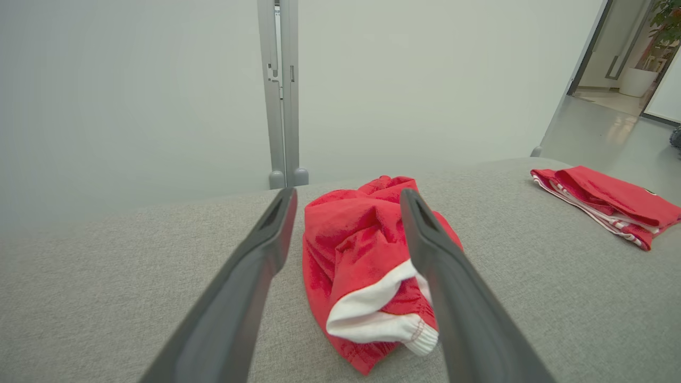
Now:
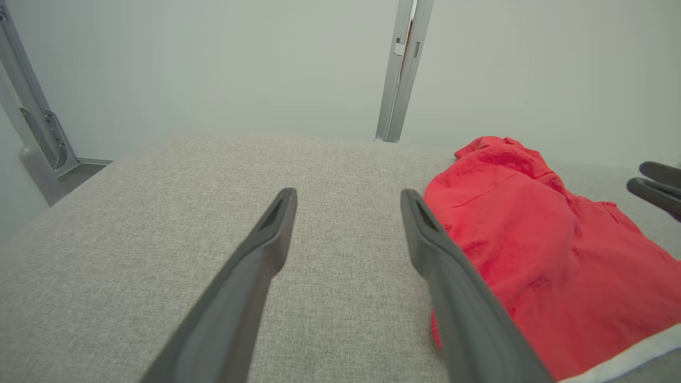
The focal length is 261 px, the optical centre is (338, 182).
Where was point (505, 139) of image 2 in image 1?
[390, 175]
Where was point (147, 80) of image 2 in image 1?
out of view
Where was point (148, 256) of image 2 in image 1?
out of view
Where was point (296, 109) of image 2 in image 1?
[167, 158]
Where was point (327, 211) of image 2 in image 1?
hidden
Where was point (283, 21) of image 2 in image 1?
[120, 60]
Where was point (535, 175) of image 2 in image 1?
hidden
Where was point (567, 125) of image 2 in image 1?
[449, 123]
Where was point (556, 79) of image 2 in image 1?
[431, 84]
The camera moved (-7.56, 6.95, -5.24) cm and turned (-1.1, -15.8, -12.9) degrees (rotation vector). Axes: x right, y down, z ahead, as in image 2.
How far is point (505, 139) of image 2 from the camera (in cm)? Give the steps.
Match in image 1: (390, 175)
Lens distortion: small
Corrected for the turn = (390, 175) rotated by (1.1, 15.8, 12.9) degrees = (472, 191)
Shift in y = 191 - 139 = 52 px
Pixels from centre = 191 - 182 = 9 px
Depth = (focal length * move down - pixels from centre * move ahead) / shift = (261 * 6.95 - 9 * (-5.24)) / 52 = (1813.95 - (-47.16)) / 52 = 1861.11 / 52 = 35.8 cm
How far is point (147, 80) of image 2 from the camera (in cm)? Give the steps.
Match in image 1: out of view, so can't triangulate
Estimated depth ≈ 68.2 cm
